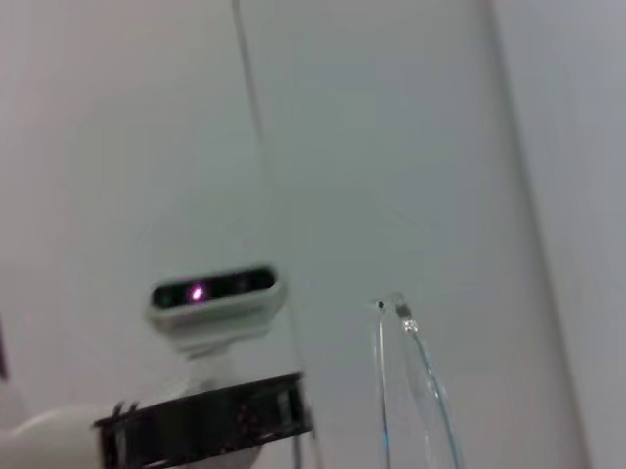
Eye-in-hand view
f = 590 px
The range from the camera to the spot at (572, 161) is 27.6 inches.
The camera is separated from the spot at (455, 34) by 32.6 inches.
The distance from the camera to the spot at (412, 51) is 32.7 inches.
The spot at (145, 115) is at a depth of 33.0 inches.
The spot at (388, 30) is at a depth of 32.7 inches.
